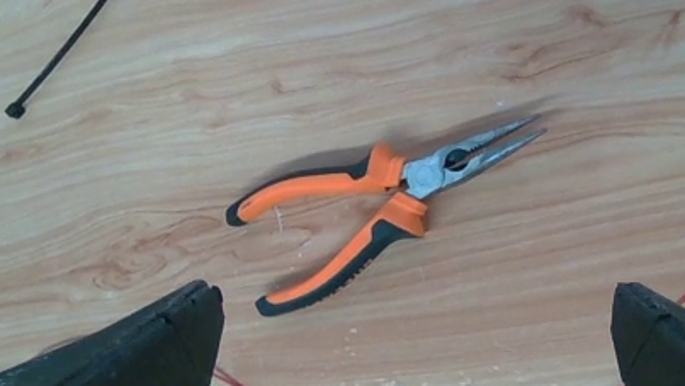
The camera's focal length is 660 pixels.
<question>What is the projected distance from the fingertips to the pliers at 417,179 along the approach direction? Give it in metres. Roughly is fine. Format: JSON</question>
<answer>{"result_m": 0.13}</answer>
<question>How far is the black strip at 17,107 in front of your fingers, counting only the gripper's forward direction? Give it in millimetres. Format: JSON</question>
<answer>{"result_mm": 216}</answer>
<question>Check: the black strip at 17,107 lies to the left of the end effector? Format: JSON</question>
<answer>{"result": true}</answer>
